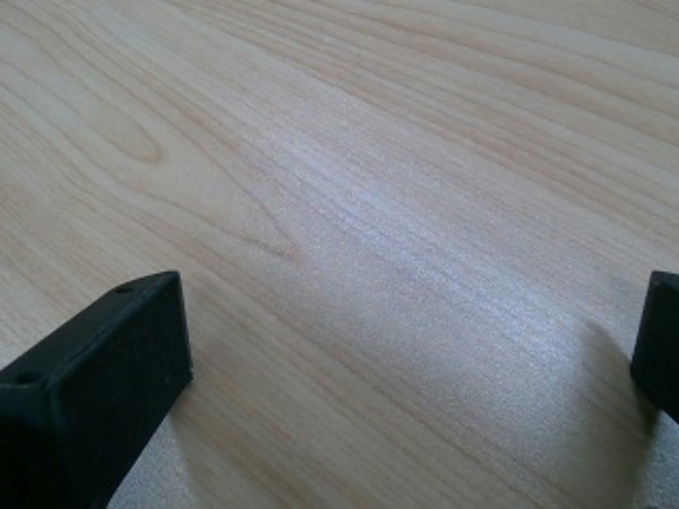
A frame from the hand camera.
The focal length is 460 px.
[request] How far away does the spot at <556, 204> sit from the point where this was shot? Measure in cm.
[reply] about 11.1 centimetres
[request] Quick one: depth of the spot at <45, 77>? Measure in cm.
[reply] about 14.3 centimetres
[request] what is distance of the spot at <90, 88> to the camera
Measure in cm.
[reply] about 14.0 centimetres
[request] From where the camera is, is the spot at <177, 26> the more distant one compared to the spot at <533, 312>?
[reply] yes
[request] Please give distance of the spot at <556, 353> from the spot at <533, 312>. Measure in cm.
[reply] about 1.0 centimetres
